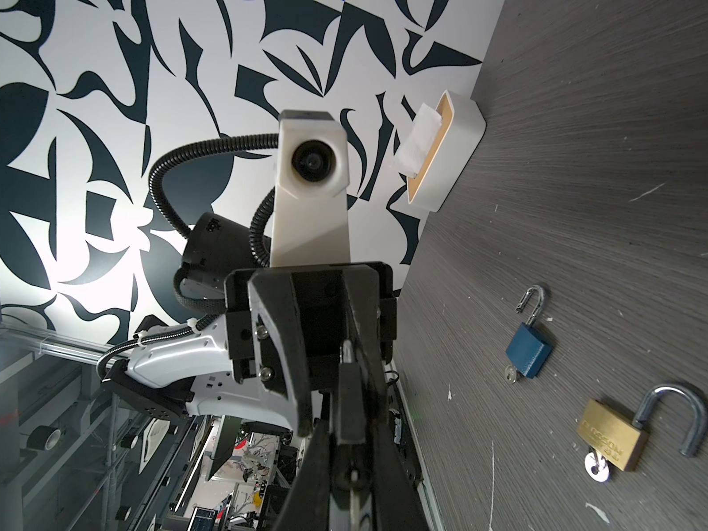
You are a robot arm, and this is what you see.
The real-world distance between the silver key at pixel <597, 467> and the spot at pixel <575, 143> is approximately 26.9 cm.
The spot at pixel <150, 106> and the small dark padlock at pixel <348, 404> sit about 75.6 cm from each other.
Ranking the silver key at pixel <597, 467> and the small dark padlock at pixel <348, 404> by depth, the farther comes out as the silver key.
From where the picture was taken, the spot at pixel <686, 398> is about 17.0 cm away.
